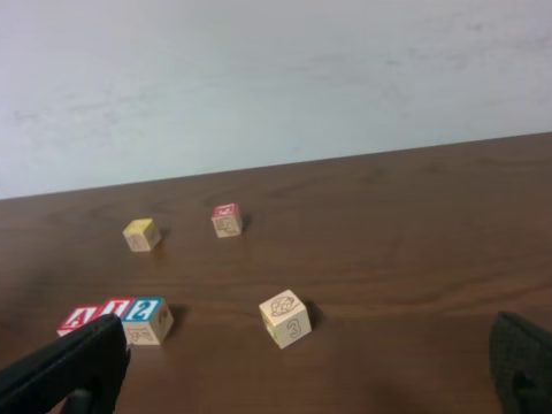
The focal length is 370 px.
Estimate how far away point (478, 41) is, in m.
0.528
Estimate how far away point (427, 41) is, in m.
0.536
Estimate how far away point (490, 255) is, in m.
0.359
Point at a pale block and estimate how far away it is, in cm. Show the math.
Location: (283, 309)
Edge pixels: (274, 296), (298, 338)
Span in the image = sqrt((298 - 274)**2 + (338 - 296)**2) = 48 px
True span ~ 3.9 cm
Depth = focal length * true span / span in the image = 370 * 3.9 / 48 = 30.1 cm
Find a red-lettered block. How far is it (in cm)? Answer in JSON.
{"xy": [83, 312], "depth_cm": 34.8}
